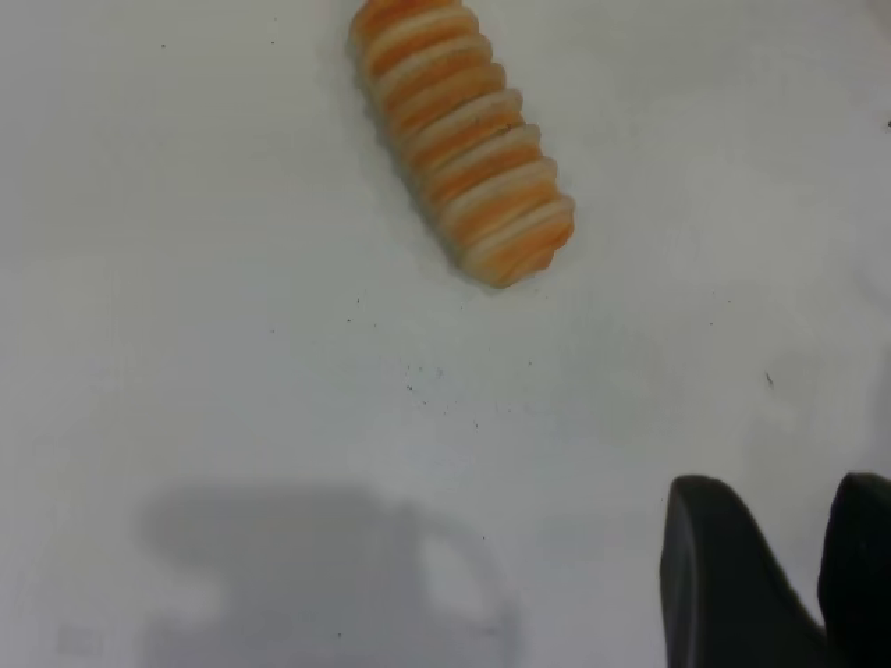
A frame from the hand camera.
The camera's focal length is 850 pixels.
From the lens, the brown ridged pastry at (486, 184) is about 38 centimeters away.
